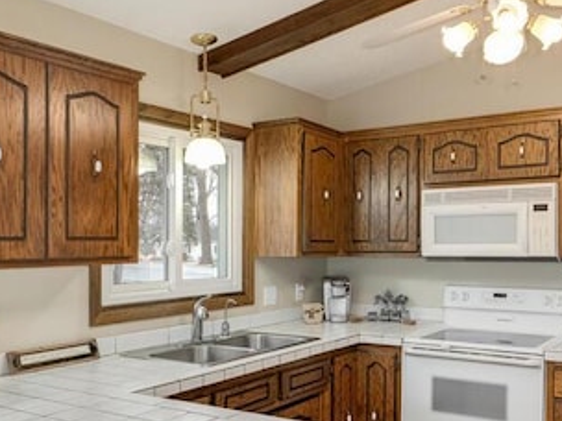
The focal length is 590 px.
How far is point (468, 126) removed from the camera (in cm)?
325

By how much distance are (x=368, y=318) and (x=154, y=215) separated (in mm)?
1502

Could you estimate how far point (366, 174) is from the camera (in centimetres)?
369

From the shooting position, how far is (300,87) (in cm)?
396

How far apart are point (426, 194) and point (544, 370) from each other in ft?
3.98

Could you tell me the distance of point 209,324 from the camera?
331cm

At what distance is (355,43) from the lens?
11.2ft

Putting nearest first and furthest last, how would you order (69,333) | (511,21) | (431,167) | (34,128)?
(511,21) → (34,128) → (69,333) → (431,167)

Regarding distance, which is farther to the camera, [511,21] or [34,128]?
[34,128]

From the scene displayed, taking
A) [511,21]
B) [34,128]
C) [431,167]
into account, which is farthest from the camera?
[431,167]

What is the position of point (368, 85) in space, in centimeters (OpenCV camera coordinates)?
(60, -83, 401)

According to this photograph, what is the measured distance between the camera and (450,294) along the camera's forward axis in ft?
11.5

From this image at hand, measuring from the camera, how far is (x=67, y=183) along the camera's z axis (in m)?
2.30

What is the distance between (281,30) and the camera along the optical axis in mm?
3075

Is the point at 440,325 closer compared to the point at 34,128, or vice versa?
the point at 34,128

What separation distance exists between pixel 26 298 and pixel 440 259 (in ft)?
7.32

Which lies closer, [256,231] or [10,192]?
[10,192]

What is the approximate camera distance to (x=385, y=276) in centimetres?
389

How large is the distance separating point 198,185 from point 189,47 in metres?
0.73

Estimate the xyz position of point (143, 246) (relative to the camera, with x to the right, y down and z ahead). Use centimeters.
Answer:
(-66, 19, 314)

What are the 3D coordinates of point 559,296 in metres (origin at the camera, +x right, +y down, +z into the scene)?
(1.56, 0.48, 3.08)

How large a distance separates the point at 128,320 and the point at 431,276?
5.95ft

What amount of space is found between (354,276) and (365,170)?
789 mm
